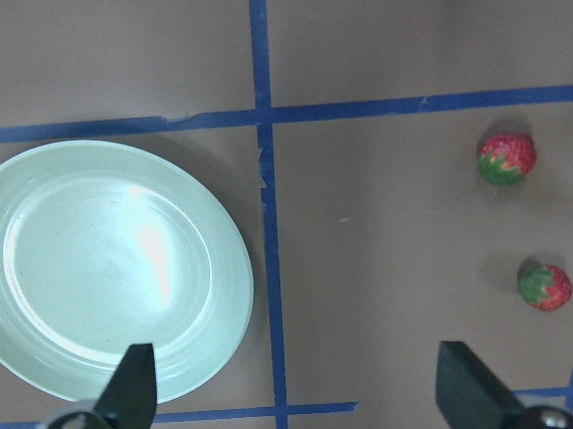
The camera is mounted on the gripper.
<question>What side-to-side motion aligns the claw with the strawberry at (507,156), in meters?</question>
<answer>0.131 m to the right</answer>
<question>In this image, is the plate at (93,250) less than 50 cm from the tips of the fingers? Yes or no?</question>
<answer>Yes</answer>
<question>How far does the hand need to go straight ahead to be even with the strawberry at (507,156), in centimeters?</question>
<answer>13.7 cm</answer>
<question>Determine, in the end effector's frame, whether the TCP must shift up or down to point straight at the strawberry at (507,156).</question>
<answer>Up</answer>
